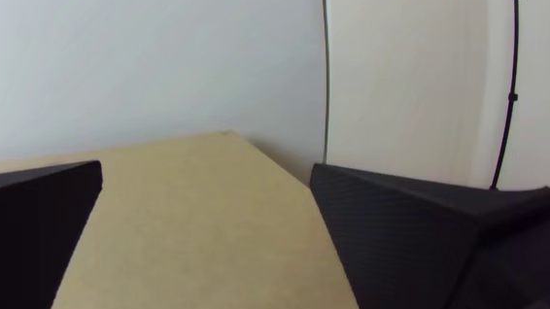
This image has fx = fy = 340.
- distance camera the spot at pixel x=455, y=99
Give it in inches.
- It's roughly 42.9in from the lens.
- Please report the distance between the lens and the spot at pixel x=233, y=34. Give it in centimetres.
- Looks like 59.5cm.
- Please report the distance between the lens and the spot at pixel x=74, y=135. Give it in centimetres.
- 50.8cm from the camera.
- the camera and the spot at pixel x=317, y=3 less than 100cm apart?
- Yep.
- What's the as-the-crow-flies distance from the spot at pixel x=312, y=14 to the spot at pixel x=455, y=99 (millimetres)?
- I'd say 730mm.
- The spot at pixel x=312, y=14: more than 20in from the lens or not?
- Yep.
